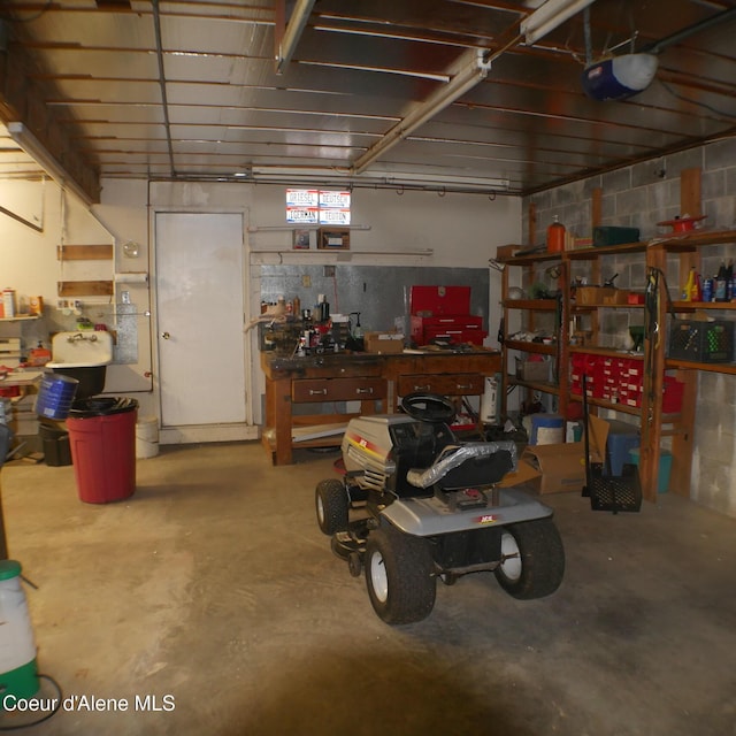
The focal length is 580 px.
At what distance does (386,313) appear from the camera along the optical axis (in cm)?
608

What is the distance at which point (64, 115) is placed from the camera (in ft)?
12.3

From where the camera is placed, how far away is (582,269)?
18.0ft

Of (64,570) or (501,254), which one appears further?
(501,254)

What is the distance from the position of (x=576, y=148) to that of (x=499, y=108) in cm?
126

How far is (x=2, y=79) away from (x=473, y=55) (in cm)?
226

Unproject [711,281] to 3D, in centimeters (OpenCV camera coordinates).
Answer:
(227, -58, 381)

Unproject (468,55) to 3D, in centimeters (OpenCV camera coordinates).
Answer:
(50, -156, 288)

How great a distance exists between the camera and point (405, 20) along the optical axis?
2518 mm

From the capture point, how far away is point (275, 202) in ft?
19.0

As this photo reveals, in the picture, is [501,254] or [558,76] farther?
[501,254]

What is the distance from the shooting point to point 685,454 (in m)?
4.28

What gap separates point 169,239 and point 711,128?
4.65 metres

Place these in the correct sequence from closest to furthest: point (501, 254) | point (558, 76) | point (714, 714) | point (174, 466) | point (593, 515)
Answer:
point (714, 714), point (558, 76), point (593, 515), point (174, 466), point (501, 254)

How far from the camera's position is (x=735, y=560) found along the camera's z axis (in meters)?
3.23

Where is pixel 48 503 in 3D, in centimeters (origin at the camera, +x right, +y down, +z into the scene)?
(-227, 96, 409)

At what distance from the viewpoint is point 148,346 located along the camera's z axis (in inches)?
224

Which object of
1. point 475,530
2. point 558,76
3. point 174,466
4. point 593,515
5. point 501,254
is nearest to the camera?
point 475,530

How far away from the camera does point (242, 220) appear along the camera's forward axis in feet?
18.9

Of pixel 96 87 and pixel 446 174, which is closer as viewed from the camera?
pixel 96 87

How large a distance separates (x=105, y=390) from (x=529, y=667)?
4.72 metres

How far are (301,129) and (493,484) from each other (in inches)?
112

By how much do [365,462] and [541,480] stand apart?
1711mm
